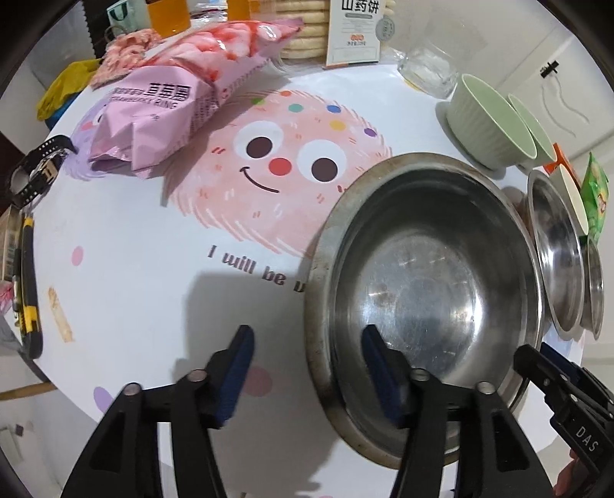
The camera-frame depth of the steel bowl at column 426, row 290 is 152 millimetres.
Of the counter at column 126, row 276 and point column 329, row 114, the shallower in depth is the counter at column 126, row 276.
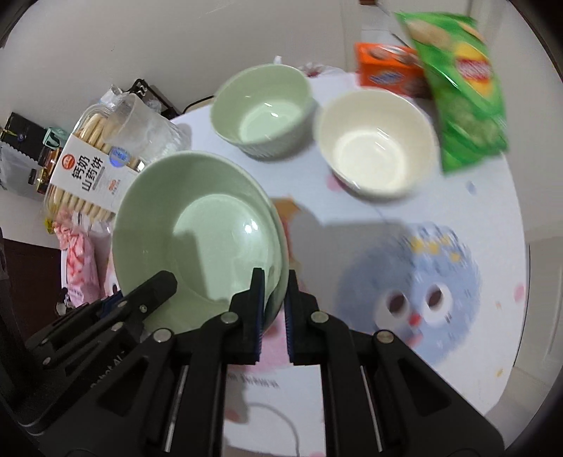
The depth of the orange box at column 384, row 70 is 186 millimetres.
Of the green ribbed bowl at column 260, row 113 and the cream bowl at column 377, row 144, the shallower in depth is the cream bowl.
